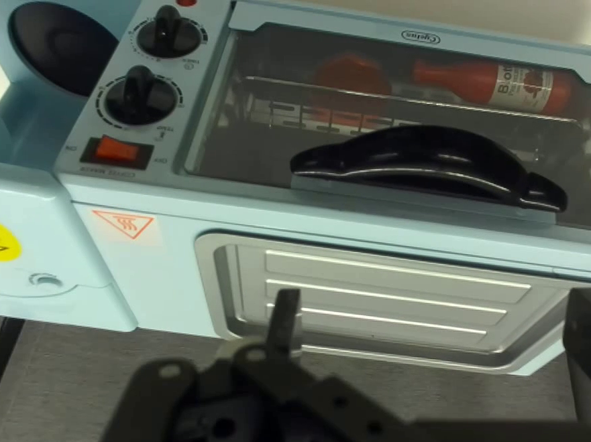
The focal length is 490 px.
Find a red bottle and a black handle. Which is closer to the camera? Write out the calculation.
Red bottle: pixel (514, 88), depth ≈ 31.2 cm
Black handle: pixel (437, 159), depth ≈ 22.9 cm
Compare the depths: 22.9 < 31.2
Closer: black handle
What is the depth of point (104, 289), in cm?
31.3
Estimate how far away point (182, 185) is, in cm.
23.9
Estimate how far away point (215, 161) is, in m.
0.255
